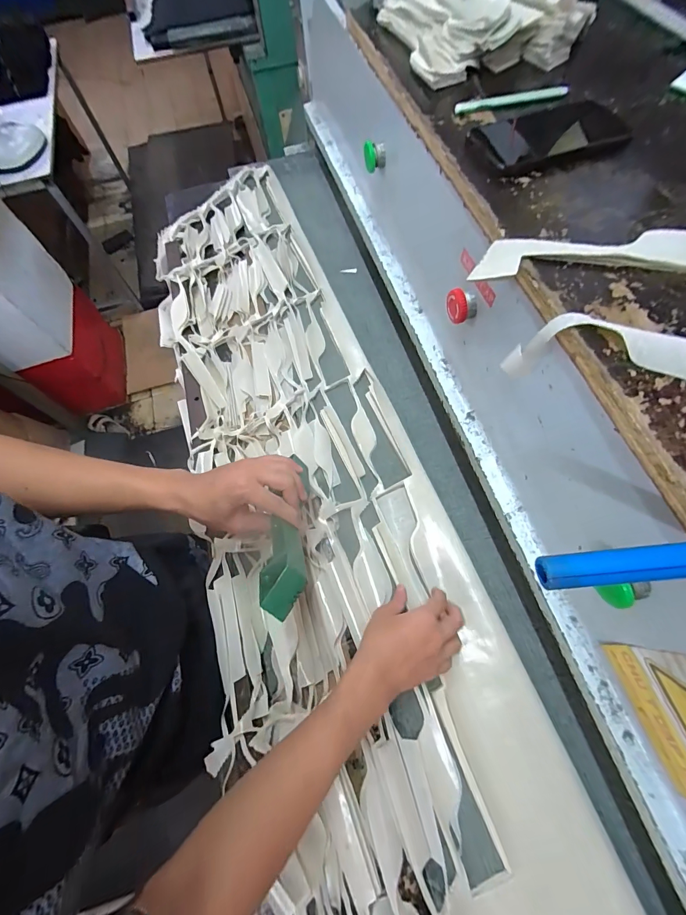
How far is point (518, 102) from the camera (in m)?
0.40
